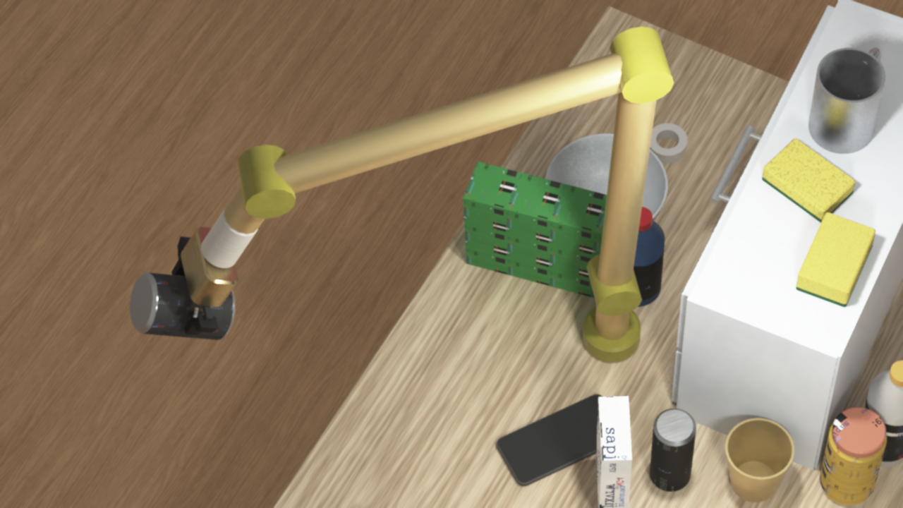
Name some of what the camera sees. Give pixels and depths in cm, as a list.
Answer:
- box [532,227]: 304.4 cm
- jar [853,456]: 285.3 cm

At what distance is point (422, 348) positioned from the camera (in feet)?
10.20

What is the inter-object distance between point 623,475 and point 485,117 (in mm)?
522

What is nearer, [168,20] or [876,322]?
[876,322]

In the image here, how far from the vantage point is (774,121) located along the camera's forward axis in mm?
2945

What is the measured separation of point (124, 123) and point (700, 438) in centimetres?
169.8

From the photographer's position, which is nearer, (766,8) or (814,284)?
(814,284)

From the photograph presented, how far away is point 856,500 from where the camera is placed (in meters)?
2.95

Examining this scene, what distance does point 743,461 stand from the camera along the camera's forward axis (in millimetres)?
2995

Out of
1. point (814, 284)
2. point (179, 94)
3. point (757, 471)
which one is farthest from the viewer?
point (179, 94)

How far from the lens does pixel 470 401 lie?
3.06 m

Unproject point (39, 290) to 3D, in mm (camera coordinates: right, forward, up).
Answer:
(-736, 4166, -65)

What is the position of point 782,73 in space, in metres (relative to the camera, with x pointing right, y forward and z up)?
(0.619, 4.366, 0.339)

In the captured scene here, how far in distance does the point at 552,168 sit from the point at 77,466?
1200 millimetres

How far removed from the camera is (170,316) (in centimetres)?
278.8

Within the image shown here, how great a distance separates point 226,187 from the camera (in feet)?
14.01

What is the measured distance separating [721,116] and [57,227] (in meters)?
1.46

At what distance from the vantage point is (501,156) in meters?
4.29
